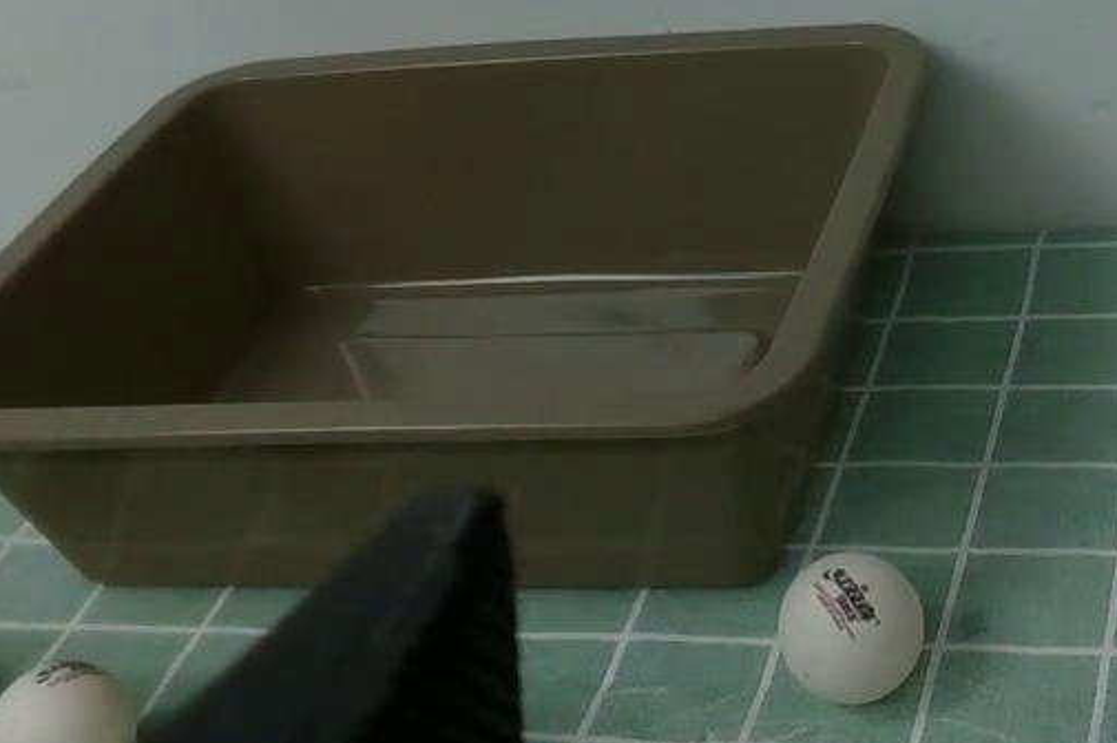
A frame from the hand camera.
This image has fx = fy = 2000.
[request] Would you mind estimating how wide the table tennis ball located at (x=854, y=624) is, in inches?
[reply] About 1.5 inches.
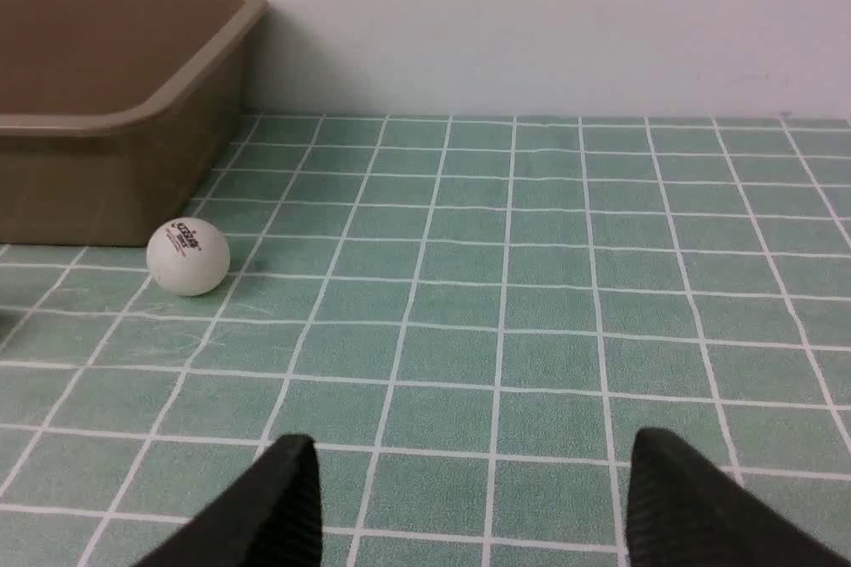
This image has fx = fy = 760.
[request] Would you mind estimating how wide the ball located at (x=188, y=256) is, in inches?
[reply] About 1.6 inches.
